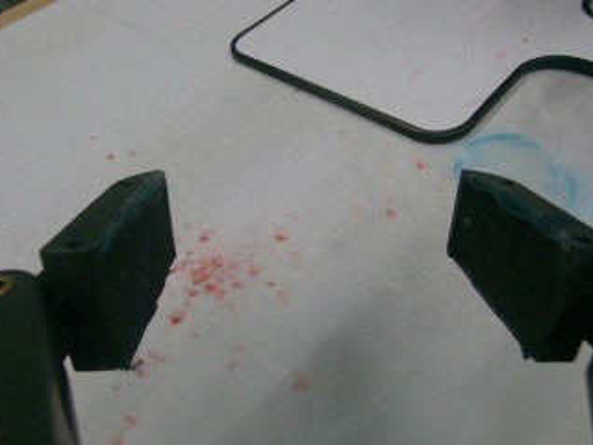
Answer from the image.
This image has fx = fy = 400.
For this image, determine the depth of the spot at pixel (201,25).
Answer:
Around 35.0 centimeters.
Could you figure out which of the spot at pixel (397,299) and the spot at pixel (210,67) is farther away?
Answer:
The spot at pixel (210,67).
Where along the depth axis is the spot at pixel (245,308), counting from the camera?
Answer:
Around 18.2 centimeters.
